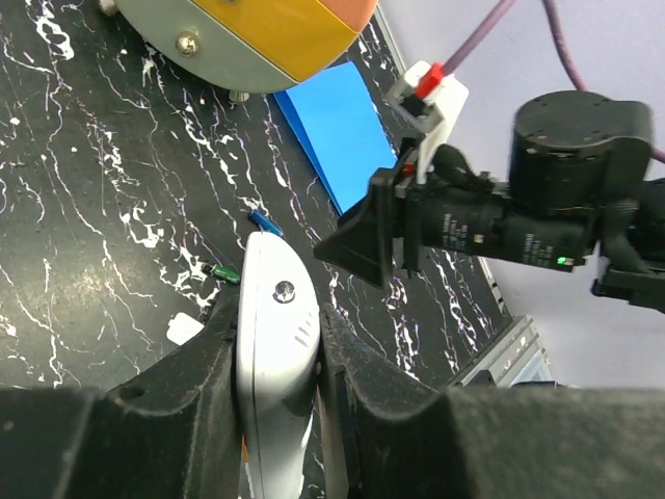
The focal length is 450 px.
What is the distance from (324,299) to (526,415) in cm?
49.7

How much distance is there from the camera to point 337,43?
0.41m

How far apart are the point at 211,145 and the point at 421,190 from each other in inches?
10.09

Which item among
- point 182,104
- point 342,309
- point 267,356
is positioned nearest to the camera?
point 267,356

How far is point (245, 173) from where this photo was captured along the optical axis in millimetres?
498

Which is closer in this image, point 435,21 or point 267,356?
point 267,356

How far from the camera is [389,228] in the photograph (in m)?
0.35

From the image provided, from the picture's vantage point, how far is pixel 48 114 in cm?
36.7

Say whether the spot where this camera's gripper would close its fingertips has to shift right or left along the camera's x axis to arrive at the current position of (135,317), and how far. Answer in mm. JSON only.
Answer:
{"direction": "left", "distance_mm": 154}

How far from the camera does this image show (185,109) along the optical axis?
1.523ft

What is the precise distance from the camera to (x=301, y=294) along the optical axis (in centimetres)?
10.9

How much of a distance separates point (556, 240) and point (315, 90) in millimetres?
376

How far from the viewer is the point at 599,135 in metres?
0.26

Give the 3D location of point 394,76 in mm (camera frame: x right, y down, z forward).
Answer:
(101, -287, 759)

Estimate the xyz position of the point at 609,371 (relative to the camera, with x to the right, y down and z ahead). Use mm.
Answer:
(456, 202, 781)

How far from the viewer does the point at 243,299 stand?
0.343 ft

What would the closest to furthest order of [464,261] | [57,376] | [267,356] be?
[267,356] → [57,376] → [464,261]

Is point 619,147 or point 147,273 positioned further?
point 147,273

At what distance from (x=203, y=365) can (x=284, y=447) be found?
3.8cm

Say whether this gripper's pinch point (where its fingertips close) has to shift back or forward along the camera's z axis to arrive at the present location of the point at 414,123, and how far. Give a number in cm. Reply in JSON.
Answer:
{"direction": "forward", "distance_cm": 16.6}

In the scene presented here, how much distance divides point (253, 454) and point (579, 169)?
0.24 meters

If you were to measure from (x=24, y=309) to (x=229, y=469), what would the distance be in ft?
1.02

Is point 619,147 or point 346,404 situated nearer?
point 346,404

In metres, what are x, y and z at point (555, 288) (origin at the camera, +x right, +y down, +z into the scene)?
(0.376, 0.066, 0.796)

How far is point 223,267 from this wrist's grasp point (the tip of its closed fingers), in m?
0.31

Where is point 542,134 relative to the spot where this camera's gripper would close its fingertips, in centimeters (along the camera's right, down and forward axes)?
(13.6, -8.5, 11.9)

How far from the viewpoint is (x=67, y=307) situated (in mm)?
340
